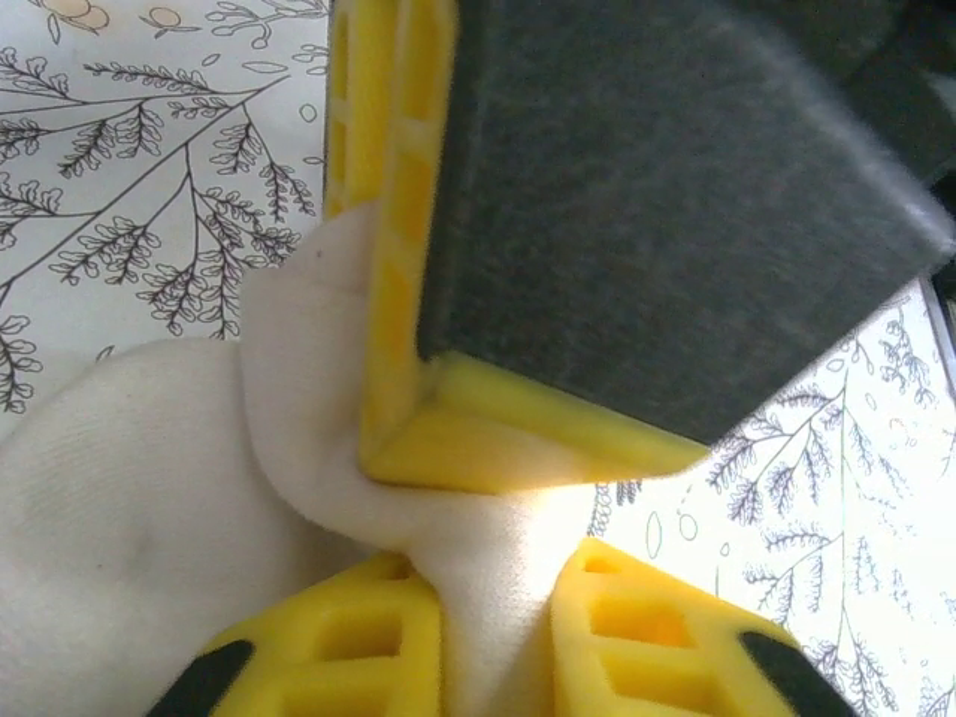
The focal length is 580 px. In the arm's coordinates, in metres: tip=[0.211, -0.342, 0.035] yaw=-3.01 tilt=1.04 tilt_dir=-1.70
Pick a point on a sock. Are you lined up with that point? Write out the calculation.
Sock: at (501, 644)
Going straight down, the gripper lands at: (494, 572)
Offset right in the image ≈ -0.009 m
Offset up in the image ≈ -0.013 m
Image right, in the arm's axes = (cos(yaw), sin(yaw)) = (cos(-3.01), sin(-3.01)) = (-0.991, -0.131)
Image up, in the arm's axes = (-sin(yaw), cos(yaw)) = (0.131, -0.991)
Move = offset right · image right + offset up · image up = -0.009 · (-0.991, -0.131) + (-0.013) · (0.131, -0.991) = (0.007, 0.014) m
Goal = tip + move = (0.211, -0.342) + (0.007, 0.014) = (0.218, -0.328) m
Distance to move = √(0.007² + 0.014²) = 0.016 m
Lined up (within 0.02 m)? 0.016 < 0.02, so yes
